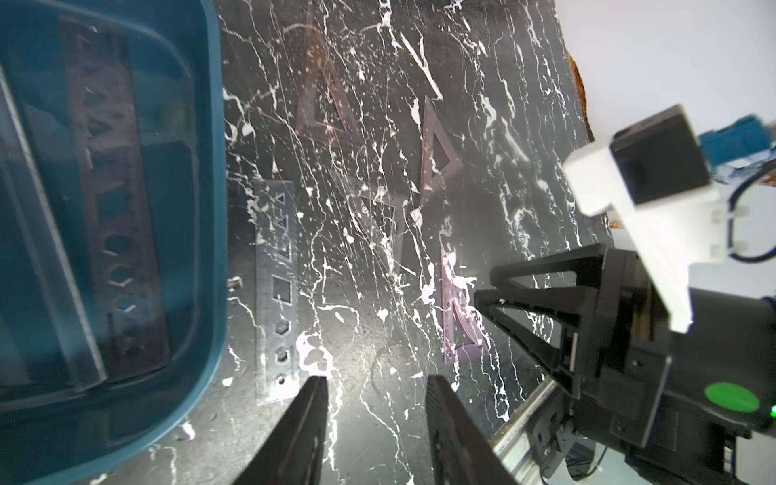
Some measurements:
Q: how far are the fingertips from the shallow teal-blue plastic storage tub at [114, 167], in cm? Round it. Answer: 20
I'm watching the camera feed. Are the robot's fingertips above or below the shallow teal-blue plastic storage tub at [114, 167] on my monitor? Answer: below
